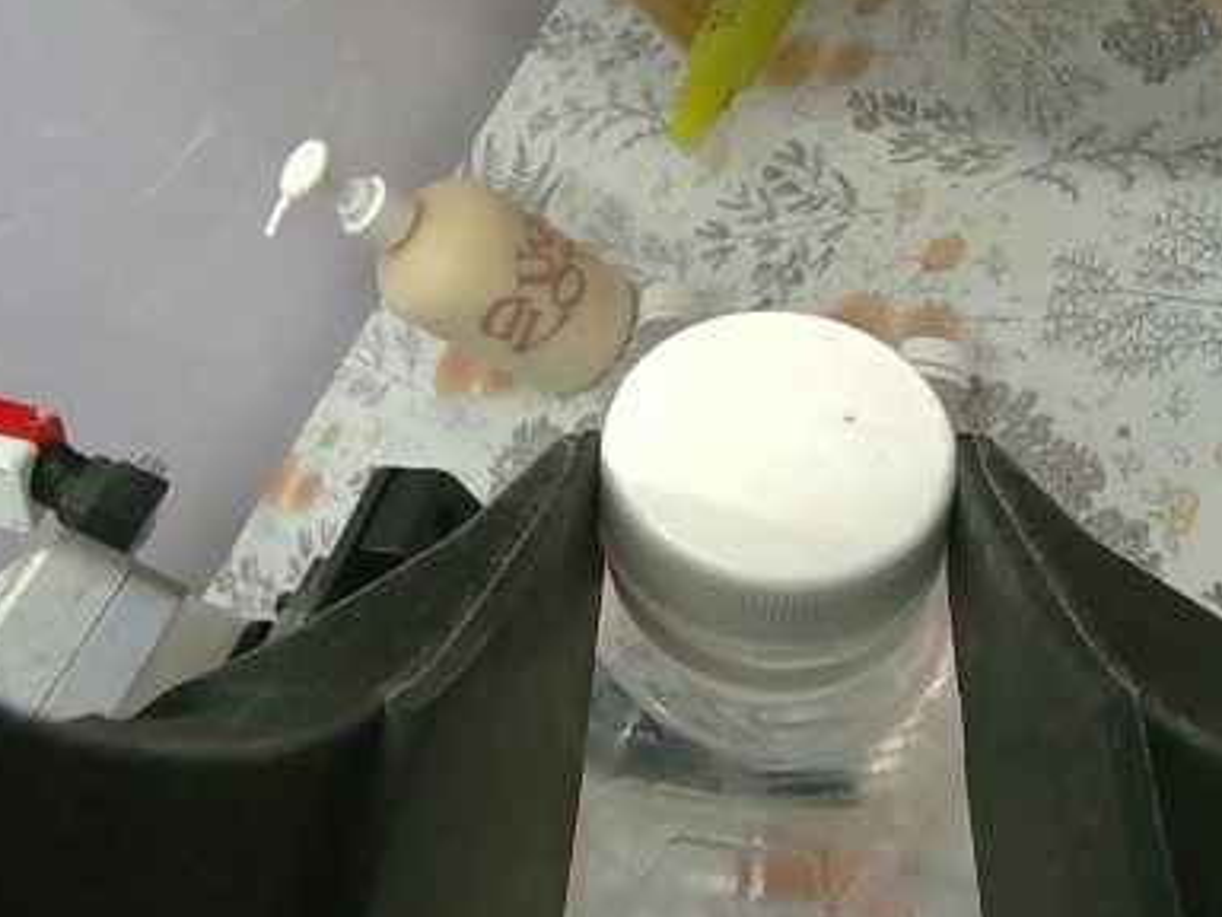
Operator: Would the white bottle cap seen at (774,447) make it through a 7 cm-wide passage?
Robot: Yep
